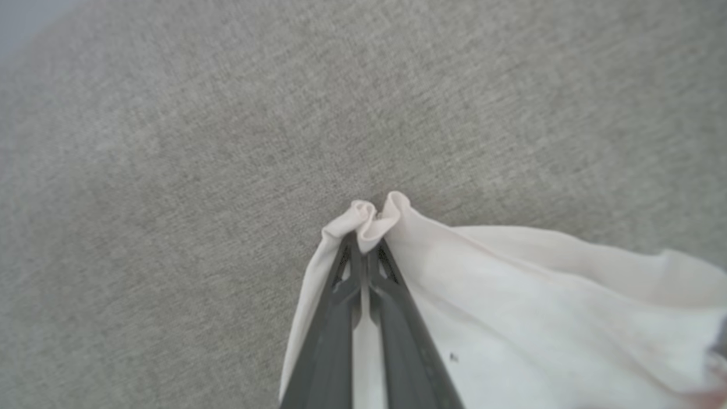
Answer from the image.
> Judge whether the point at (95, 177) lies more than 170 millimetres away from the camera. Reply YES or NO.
NO
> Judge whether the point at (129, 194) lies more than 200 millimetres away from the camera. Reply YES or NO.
NO
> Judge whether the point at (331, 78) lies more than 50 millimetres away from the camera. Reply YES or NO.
YES
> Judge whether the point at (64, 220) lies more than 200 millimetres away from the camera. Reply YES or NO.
NO
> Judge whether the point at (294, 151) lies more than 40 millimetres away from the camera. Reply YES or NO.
YES
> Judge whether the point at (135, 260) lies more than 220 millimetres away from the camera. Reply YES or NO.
NO
